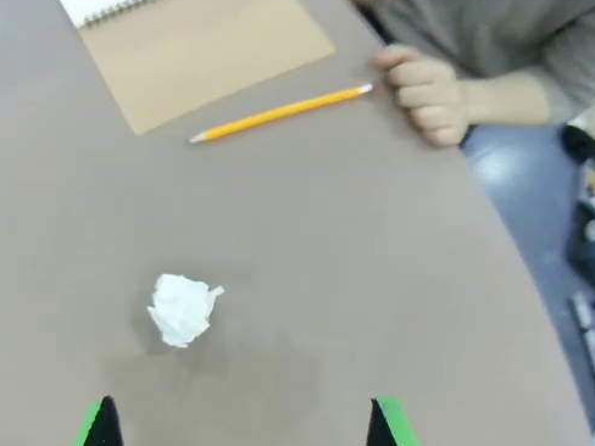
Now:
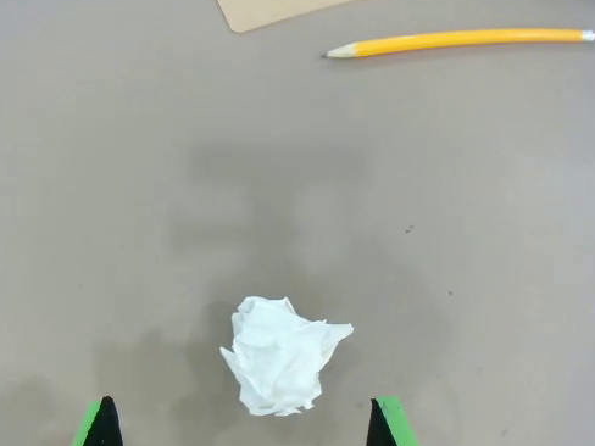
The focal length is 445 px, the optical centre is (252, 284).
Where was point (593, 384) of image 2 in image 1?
[414, 313]
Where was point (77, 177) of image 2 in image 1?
[54, 227]
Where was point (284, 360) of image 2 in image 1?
[183, 304]
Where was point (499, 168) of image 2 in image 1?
[303, 188]
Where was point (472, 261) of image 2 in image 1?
[294, 244]
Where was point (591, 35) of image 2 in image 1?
[368, 88]
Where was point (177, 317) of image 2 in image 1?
[121, 302]
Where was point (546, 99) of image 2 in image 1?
[333, 139]
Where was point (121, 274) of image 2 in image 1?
[85, 281]
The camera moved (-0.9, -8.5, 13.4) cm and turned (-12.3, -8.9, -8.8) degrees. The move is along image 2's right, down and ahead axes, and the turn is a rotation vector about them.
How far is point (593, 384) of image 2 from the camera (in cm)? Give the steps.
In image 1: (414, 313)
Lens distortion: too large to triangulate
Depth by eye ~ 20.5 cm
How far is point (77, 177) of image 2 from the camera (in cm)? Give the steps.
In image 1: (54, 227)
Lens distortion: too large to triangulate
Depth by eye ~ 19.6 cm
